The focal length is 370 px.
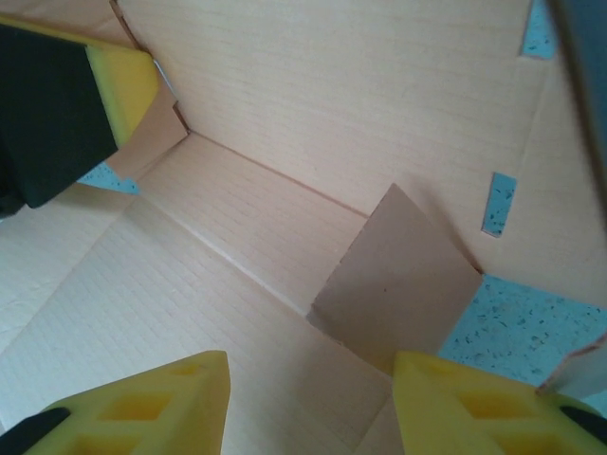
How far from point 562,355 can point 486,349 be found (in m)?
0.029

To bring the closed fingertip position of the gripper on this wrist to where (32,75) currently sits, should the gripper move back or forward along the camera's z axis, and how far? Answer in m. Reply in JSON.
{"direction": "forward", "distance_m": 0.017}

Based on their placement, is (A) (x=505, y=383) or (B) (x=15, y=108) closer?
(A) (x=505, y=383)

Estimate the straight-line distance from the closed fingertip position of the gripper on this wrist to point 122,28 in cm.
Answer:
14.1

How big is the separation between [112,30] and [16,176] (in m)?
0.065

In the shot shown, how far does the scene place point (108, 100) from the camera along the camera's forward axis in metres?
0.129

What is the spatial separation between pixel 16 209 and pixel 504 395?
155 mm

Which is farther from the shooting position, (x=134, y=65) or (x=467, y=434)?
(x=134, y=65)

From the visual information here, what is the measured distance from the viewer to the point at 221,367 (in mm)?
87

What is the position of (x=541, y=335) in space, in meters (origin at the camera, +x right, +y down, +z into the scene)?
(0.102, 0.045, 0.158)

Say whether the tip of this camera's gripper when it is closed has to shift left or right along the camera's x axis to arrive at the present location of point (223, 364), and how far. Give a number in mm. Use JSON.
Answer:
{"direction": "left", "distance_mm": 21}

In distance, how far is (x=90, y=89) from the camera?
0.124 metres

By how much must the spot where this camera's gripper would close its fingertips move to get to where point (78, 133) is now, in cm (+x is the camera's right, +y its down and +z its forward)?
(-7.9, -6.8, 3.4)

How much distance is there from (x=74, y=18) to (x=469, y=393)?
0.167 m

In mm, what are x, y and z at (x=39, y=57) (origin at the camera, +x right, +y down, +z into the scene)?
(-79, -52, 110)

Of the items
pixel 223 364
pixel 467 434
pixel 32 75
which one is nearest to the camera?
pixel 467 434

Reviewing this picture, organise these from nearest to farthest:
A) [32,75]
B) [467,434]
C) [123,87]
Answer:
[467,434] < [32,75] < [123,87]

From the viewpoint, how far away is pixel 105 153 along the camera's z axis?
13.7 cm

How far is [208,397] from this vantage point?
7.8 cm

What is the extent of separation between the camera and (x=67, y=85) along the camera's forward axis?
11.8 centimetres

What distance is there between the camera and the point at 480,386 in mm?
71

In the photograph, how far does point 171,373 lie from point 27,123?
9.4 centimetres

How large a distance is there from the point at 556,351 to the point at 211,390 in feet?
0.482

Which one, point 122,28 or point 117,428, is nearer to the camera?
point 117,428

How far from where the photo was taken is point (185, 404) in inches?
2.61

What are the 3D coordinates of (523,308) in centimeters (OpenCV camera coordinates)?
(9.7, 3.4, 16.3)

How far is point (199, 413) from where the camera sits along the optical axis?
7.2 cm
